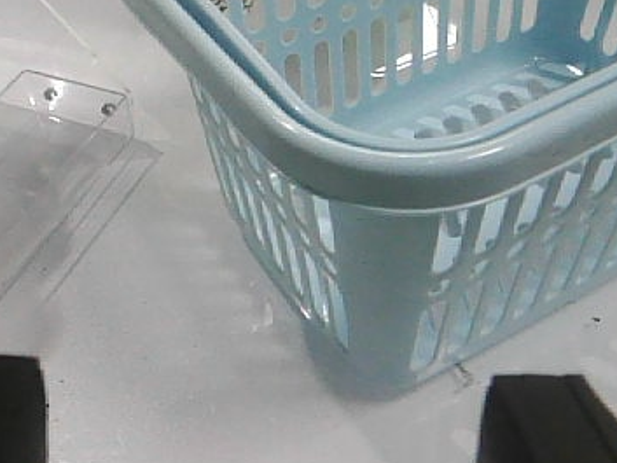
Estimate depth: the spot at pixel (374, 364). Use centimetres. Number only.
38.9

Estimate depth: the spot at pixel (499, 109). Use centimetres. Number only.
54.3

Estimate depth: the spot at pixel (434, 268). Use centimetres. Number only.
34.3

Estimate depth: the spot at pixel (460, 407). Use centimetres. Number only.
41.0

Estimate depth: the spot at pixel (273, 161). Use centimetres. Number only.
27.8

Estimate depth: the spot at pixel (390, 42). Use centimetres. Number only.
50.0

